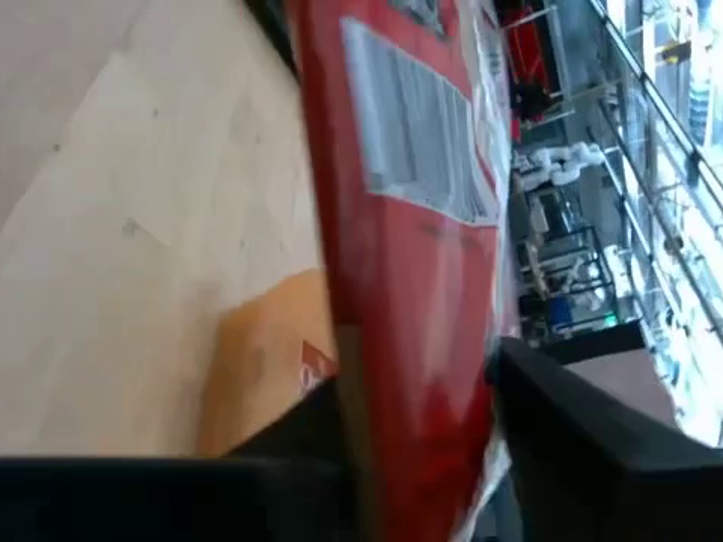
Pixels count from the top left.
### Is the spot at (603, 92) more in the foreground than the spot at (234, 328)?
No.

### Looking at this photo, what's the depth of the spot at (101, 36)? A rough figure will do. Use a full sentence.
Measured from the camera, the spot at (101, 36) is 0.29m away.

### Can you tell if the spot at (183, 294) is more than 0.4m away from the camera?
No.

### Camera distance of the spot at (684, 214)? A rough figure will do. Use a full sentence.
The depth of the spot at (684, 214) is 3.77m.

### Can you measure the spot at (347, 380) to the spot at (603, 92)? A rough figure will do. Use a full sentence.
The 3D distance between the spot at (347, 380) and the spot at (603, 92) comes to 4.55m.

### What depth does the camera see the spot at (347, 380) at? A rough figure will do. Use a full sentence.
In this image, the depth of the spot at (347, 380) is roughly 0.07m.

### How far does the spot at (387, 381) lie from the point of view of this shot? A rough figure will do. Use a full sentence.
From where the picture was taken, the spot at (387, 381) is about 0.07m away.

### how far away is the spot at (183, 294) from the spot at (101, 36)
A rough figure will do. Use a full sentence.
A string stretched from the spot at (101, 36) to the spot at (183, 294) would measure 0.16m.

